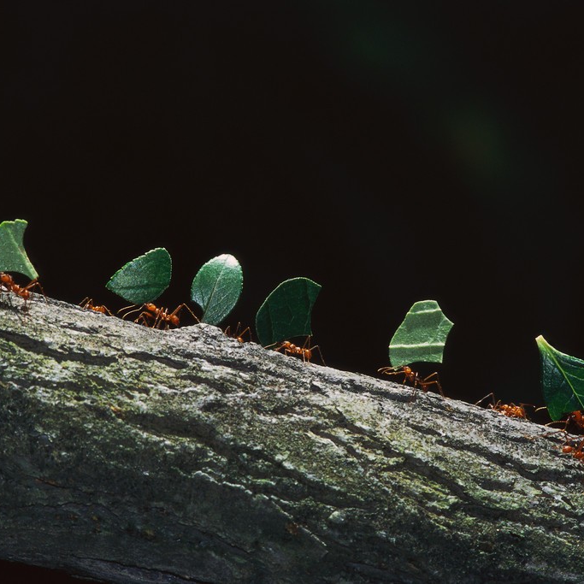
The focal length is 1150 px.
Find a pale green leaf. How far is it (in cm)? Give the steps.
Location: (217, 287)
Opposite edges: (207, 323), (227, 254)
Span in the image = sqrt((227 - 207)**2 + (323 - 254)**2) = 72 px
Physical span ~ 1.1 cm
Distance from the camera = focal length * physical span / span in the image = 1150 * 1.1 / 72 = 17.6 cm
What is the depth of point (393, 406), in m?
0.17
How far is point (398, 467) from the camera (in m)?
0.16
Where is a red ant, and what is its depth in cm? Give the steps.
Location: (157, 315)
Opposite edges: (119, 311), (200, 320)
Span in the image = sqrt((200 - 119)**2 + (320 - 311)**2) = 81 px
Physical span ~ 1.3 cm
Distance from the camera = focal length * physical span / span in the image = 1150 * 1.3 / 81 = 18.5 cm
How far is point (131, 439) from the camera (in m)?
0.15
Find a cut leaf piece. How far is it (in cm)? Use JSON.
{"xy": [573, 382], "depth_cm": 17.0}
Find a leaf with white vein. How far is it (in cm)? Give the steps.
Location: (421, 335)
Opposite edges: (397, 366), (439, 306)
Span in the image = sqrt((439 - 397)**2 + (366 - 306)**2) = 73 px
Physical span ~ 1.1 cm
Distance from the camera = focal length * physical span / span in the image = 1150 * 1.1 / 73 = 17.3 cm
